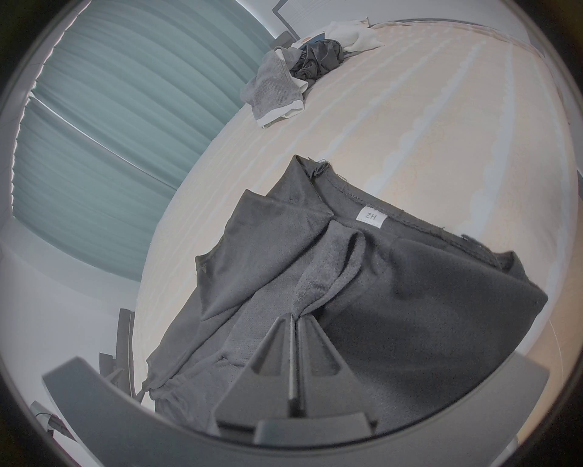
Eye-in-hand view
Question: which one is more distant the spot at [224, 297] or the spot at [158, 265]
Answer: The spot at [158, 265]

Question: How much distance separates the camera from the spot at [238, 313]?
Answer: 137 millimeters

Question: Compute the depth of the spot at [286, 148] in camera coordinates.
Answer: 225 millimeters

Question: How far does the spot at [370, 152] lie from the point of view of this shot?
Answer: 131 millimeters

Question: i need the depth for the spot at [202, 335]
Answer: 150 millimeters

Question: how far away is the spot at [263, 241] from the camera in this shot
Answer: 140 millimeters

